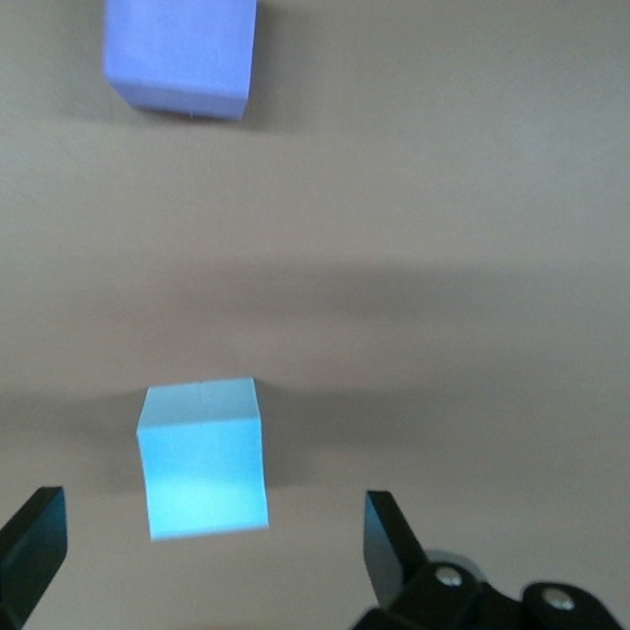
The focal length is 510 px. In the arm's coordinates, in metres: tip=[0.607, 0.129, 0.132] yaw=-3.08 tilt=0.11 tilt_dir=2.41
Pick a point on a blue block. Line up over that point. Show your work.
Blue block: at (204, 453)
Where the gripper would land: (214, 373)
Offset right in the picture: about -0.006 m
Offset up in the picture: about -0.022 m
Picture right, in the arm's axes = (cos(yaw), sin(yaw)) = (cos(-3.08), sin(-3.08)) = (-0.998, -0.062)
Picture up, in the arm's axes = (-sin(yaw), cos(yaw)) = (0.062, -0.998)
Move = offset right * picture right + offset up * picture up = -0.006 * (-0.998, -0.062) + (-0.022) * (0.062, -0.998) = (0.005, 0.022) m
Target = tip + move = (0.607, 0.129) + (0.005, 0.022) = (0.612, 0.151) m
Length of the move = sqrt(0.005^2 + 0.022^2) = 0.023 m
Lined up before moving (within 0.02 m)? 0.023 >= 0.02, so no
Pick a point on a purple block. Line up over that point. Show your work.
Purple block: at (180, 55)
Where the gripper would land: (214, 373)
Offset right in the picture: about -0.010 m
Offset up in the picture: about 0.156 m
Picture right, in the arm's axes = (cos(yaw), sin(yaw)) = (cos(-3.08), sin(-3.08)) = (-0.998, -0.062)
Picture up, in the arm's axes = (-sin(yaw), cos(yaw)) = (0.062, -0.998)
Move = offset right * picture right + offset up * picture up = -0.010 * (-0.998, -0.062) + 0.156 * (0.062, -0.998) = (0.020, -0.155) m
Target = tip + move = (0.607, 0.129) + (0.020, -0.155) = (0.627, -0.026) m
Length of the move = sqrt(0.020^2 + (-0.155)^2) = 0.156 m
Lined up before moving (within 0.02 m)? 0.156 >= 0.02, so no
